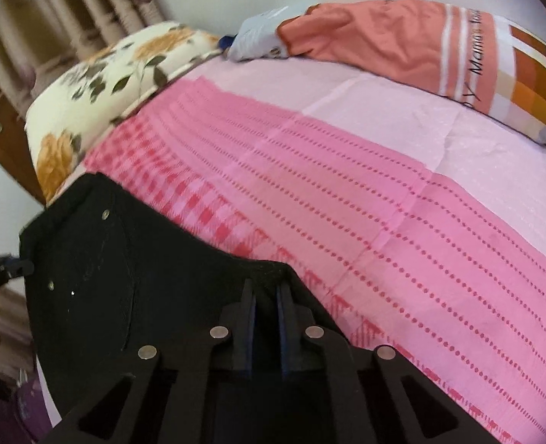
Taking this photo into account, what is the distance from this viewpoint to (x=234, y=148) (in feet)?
0.80

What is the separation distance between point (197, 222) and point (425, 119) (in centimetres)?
25.8

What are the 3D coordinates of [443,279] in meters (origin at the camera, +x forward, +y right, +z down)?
(0.118, 0.109, 0.036)

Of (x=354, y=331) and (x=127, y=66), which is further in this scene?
(x=127, y=66)

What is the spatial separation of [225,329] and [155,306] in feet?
0.29

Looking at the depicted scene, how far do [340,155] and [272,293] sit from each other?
0.456 feet

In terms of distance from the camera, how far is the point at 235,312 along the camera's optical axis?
8.8 centimetres

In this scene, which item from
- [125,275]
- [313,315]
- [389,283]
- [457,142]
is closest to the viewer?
[313,315]

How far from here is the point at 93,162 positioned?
1.090 ft

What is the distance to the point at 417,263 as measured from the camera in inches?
5.09

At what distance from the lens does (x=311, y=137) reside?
22.0cm

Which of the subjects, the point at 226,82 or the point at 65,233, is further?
the point at 226,82

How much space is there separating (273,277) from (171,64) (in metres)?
0.55

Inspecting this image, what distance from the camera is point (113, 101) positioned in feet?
1.28

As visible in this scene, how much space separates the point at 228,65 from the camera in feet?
1.36

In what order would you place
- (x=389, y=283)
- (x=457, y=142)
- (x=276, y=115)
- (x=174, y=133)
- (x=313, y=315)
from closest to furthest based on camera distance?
(x=313, y=315)
(x=389, y=283)
(x=457, y=142)
(x=276, y=115)
(x=174, y=133)

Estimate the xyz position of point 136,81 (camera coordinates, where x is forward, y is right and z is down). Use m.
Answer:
(0.400, -0.308, -0.323)

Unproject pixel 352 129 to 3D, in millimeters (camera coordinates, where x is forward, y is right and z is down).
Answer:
(213, 79, -92)

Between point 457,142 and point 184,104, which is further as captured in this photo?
point 184,104

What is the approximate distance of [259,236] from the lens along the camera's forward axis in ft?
0.57

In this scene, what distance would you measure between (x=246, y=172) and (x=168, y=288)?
125 mm

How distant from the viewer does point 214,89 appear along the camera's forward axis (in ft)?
1.17

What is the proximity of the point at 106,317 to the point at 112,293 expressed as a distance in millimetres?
21
